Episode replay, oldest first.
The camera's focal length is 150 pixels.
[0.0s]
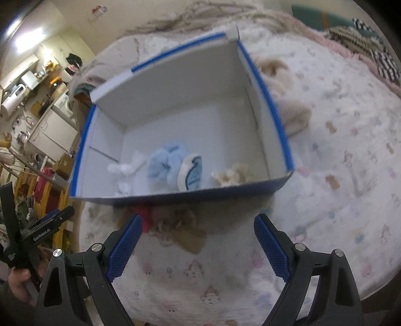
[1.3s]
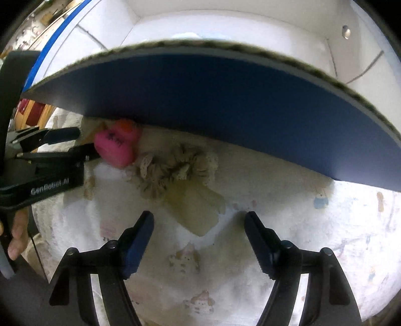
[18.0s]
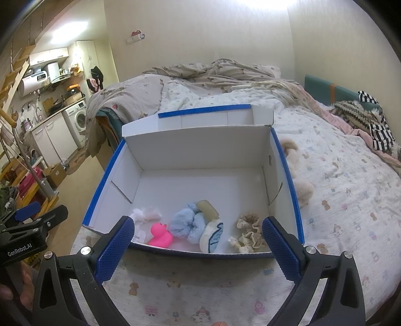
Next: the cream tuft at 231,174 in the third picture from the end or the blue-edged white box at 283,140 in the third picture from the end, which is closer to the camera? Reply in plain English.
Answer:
Of the cream tuft at 231,174 in the third picture from the end and the blue-edged white box at 283,140 in the third picture from the end, the camera is closer to the blue-edged white box.
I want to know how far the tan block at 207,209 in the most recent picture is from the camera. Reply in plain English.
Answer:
The estimated depth of the tan block at 207,209 in the most recent picture from the camera is 26.8 cm.
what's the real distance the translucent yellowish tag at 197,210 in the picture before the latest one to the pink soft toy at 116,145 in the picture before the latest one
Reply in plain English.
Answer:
From the translucent yellowish tag at 197,210 in the picture before the latest one to the pink soft toy at 116,145 in the picture before the latest one it is 8.9 cm.
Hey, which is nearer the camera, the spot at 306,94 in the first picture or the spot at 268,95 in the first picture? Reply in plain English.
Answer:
Looking at the spot at 306,94 in the first picture and the spot at 268,95 in the first picture, the camera sits closer to the spot at 268,95 in the first picture.
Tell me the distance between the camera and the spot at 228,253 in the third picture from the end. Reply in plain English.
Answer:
Judging by eye, the spot at 228,253 in the third picture from the end is 19.5 cm from the camera.
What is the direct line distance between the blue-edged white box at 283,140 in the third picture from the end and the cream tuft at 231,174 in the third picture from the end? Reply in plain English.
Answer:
Measured in 3D, the distance from the blue-edged white box at 283,140 in the third picture from the end to the cream tuft at 231,174 in the third picture from the end is 10.7 cm.
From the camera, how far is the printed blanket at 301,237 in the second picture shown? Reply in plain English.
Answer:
The distance between the lens and the printed blanket at 301,237 in the second picture shown is 10.8 cm.
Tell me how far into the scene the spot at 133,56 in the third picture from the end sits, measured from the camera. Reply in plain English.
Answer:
The depth of the spot at 133,56 in the third picture from the end is 66.1 cm.
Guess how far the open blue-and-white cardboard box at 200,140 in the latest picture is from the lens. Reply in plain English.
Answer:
Relative to the camera, the open blue-and-white cardboard box at 200,140 in the latest picture sits at a depth of 32.5 cm.
